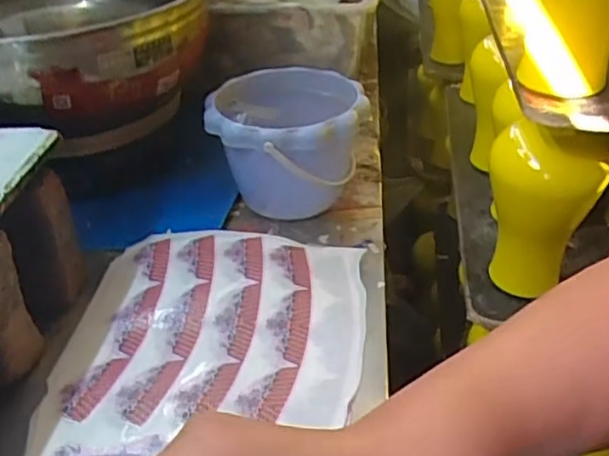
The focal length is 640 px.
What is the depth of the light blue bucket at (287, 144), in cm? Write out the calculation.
Opposite edges: (203, 114), (367, 115)
Actual size: about 16.6 cm
Size in the image = sqrt((367 - 203)^2 + (115 - 114)^2) = 164 px
Distance from the camera = focal length * actual size / size in the image = 640 * 16.6 / 164 = 64.8 cm
